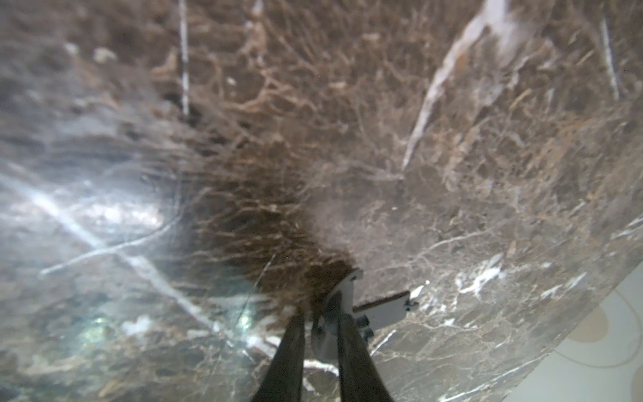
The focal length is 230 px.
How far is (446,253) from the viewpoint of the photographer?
0.106 m

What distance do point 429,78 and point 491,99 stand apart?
28 millimetres

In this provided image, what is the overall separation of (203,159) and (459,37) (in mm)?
76

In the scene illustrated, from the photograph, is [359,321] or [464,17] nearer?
[464,17]

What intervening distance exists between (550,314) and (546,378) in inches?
7.91

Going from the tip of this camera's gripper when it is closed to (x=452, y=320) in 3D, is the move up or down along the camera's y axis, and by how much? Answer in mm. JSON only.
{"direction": "down", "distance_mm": 19}

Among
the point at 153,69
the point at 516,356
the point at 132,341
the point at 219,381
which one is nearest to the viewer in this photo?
the point at 153,69

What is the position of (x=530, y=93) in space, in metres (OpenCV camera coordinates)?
(0.074, -0.035, 0.079)

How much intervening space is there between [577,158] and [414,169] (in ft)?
0.296

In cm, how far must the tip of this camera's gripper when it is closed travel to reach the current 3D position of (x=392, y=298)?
3.7

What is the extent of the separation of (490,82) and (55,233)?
127 millimetres

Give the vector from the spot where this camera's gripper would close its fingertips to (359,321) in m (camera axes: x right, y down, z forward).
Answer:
(0.017, 0.002, 0.010)

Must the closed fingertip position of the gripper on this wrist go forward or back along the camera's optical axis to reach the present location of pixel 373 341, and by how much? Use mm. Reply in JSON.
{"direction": "forward", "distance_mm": 26}

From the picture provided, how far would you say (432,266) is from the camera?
0.352 feet

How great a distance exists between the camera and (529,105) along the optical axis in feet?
0.267

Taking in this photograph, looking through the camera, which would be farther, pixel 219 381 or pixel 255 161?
pixel 219 381

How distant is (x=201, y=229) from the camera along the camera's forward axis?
0.065 m

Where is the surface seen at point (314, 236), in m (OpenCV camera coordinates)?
(-0.002, 0.012, 0.078)

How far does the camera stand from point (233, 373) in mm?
98

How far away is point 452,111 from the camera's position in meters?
0.073

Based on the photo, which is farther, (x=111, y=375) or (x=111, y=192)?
(x=111, y=375)

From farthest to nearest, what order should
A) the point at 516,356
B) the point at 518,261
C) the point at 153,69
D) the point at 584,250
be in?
the point at 516,356 → the point at 584,250 → the point at 518,261 → the point at 153,69

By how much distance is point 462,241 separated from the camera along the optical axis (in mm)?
105

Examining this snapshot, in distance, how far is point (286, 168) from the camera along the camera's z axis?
0.211ft

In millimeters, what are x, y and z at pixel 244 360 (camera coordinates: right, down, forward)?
(-32, 64, 96)

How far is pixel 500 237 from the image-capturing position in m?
0.113

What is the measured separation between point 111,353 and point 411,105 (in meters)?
0.122
